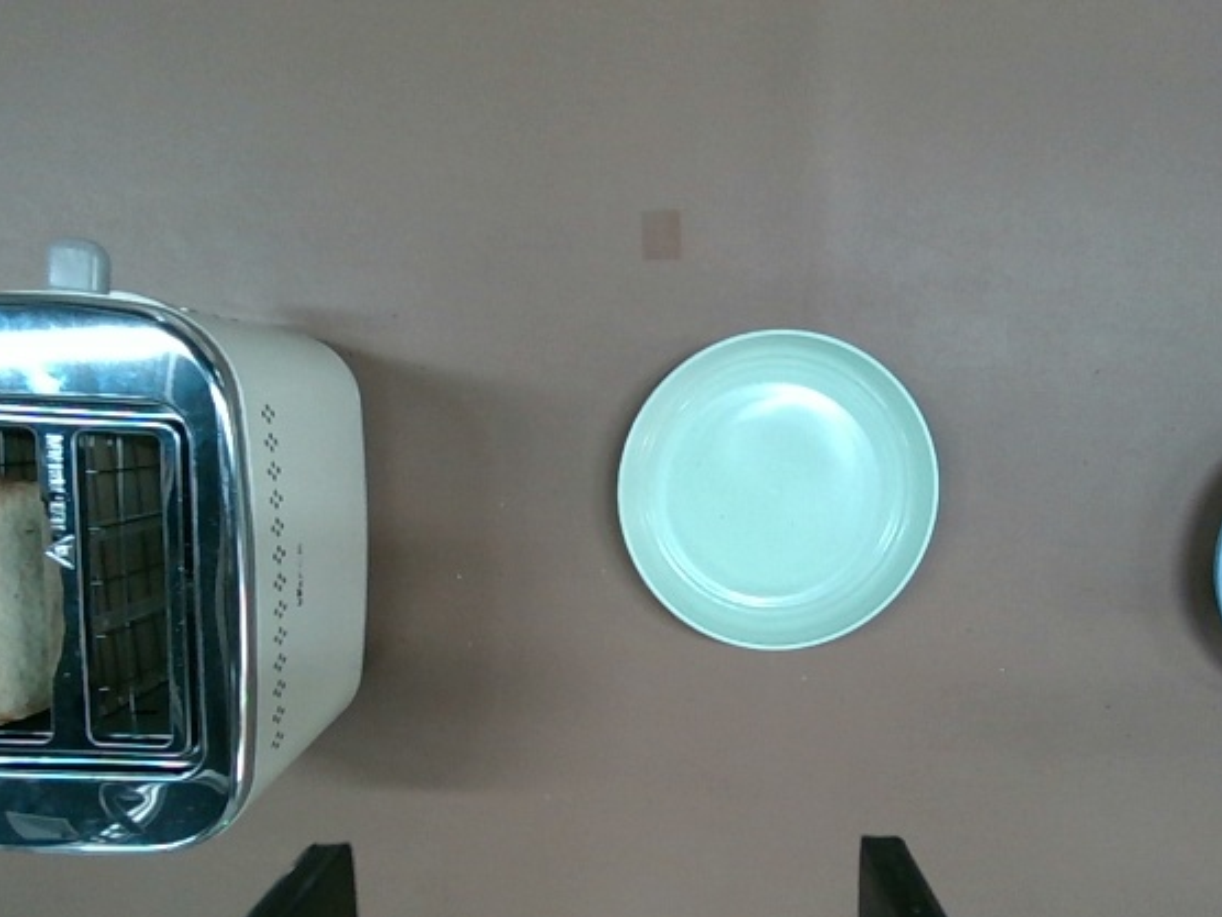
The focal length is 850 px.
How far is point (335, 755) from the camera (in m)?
0.57
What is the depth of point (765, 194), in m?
0.53
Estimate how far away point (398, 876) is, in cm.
58.3
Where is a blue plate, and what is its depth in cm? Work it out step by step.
Location: (779, 467)
Edge pixels: (618, 489), (937, 489)
Apparent span = 937 - 618 = 319 px
Physical span ≈ 20.0 cm
Distance = focal length * physical span / apparent span = 850 * 20.0 / 319 = 53.3 cm
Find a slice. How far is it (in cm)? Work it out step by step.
Location: (7, 581)
Edge pixels: (9, 482), (9, 720)
Apparent span = 720 - 482 = 238 px
Physical span ≈ 10.3 cm
Distance = focal length * physical span / apparent span = 850 * 10.3 / 238 = 36.8 cm
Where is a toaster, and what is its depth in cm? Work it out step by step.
Location: (187, 440)
Edge pixels: (161, 304), (161, 849)
Apparent span = 849 - 304 = 545 px
Physical span ≈ 24.4 cm
Distance = focal length * physical span / apparent span = 850 * 24.4 / 545 = 38.1 cm
